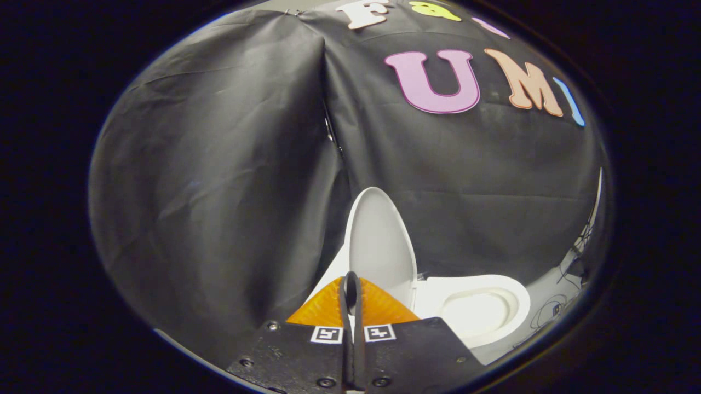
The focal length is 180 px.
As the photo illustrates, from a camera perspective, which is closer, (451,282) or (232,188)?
(232,188)

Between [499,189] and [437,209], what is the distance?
0.256 meters

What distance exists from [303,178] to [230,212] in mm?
228

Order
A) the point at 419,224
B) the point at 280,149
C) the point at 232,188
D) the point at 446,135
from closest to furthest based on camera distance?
1. the point at 232,188
2. the point at 280,149
3. the point at 446,135
4. the point at 419,224

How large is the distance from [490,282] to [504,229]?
0.235 m

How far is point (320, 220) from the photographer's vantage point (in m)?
0.492

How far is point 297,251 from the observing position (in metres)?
0.444

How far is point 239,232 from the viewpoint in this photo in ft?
1.056

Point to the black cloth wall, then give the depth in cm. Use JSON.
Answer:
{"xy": [219, 164], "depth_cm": 28.3}

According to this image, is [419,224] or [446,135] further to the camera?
[419,224]

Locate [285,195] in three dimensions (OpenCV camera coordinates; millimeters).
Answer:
(-180, -18, 426)

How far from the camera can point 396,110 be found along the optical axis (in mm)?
523

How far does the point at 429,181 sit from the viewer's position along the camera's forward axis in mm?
566

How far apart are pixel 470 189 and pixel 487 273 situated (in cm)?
45.7

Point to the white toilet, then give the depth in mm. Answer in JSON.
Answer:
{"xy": [432, 298], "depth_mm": 459}

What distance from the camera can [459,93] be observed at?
397mm

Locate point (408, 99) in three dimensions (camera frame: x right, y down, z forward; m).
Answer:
(0.182, -0.404, 0.491)

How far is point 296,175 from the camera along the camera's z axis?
0.451 meters

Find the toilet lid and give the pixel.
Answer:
[378, 245]

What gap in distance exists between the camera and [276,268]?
15.35 inches
